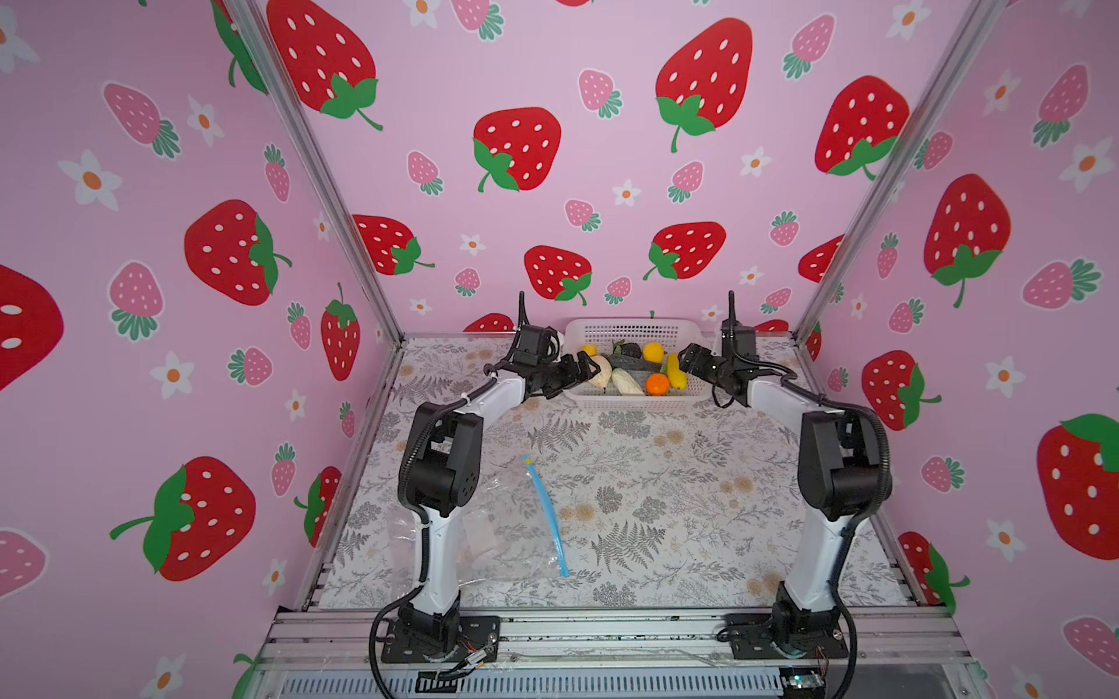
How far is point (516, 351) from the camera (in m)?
0.825
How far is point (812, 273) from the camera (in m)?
1.120
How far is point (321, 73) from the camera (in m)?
0.776
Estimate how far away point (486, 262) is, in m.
1.093
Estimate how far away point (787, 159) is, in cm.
90.6
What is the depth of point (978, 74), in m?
0.729
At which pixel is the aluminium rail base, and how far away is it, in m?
(305, 653), 0.747 m
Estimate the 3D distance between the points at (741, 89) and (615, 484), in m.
0.828
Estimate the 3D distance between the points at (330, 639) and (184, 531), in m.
0.327
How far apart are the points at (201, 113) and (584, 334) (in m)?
0.824
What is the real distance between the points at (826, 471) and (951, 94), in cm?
76.8
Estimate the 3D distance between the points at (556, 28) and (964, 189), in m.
0.768
